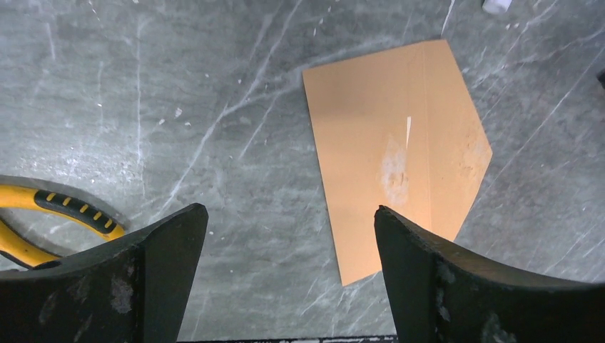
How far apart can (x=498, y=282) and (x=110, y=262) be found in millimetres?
89

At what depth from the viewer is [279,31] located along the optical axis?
0.222 meters

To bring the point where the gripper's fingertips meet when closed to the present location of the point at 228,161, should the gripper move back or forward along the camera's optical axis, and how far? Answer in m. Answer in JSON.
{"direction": "forward", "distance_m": 0.094}

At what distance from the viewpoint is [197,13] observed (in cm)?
20.2

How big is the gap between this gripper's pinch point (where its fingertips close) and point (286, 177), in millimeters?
116

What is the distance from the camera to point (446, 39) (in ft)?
0.878

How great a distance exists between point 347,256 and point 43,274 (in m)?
0.276

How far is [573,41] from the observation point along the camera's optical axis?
0.315m

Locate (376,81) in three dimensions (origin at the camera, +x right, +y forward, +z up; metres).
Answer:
(0.062, 0.257, 0.077)

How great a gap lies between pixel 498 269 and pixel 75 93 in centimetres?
24.1

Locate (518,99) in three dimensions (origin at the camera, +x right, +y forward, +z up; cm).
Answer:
(22.6, 31.8, 7.7)

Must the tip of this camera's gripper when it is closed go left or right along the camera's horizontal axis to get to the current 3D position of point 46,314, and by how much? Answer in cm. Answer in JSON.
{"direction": "left", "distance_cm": 4.2}

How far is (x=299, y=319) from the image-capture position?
0.326 metres

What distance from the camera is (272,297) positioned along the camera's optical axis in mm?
304

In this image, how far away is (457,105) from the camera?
0.968 feet

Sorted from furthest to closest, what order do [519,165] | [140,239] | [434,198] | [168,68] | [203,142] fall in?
[519,165] → [434,198] → [203,142] → [168,68] → [140,239]

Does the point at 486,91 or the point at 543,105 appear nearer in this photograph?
the point at 486,91

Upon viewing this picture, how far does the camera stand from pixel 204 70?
216 mm

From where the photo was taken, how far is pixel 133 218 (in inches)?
9.25

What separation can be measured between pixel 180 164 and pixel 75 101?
0.076 m

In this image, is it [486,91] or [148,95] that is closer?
[148,95]

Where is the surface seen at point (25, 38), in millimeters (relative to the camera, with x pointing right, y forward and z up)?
(-163, 180, 79)

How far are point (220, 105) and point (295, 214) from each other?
0.116 m

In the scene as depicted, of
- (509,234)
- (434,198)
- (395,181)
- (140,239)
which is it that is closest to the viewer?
(140,239)

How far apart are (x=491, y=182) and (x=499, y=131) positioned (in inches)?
2.38

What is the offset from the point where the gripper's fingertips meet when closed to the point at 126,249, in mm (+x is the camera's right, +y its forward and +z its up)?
(-44, -62, -4)

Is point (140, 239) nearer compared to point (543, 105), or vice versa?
point (140, 239)
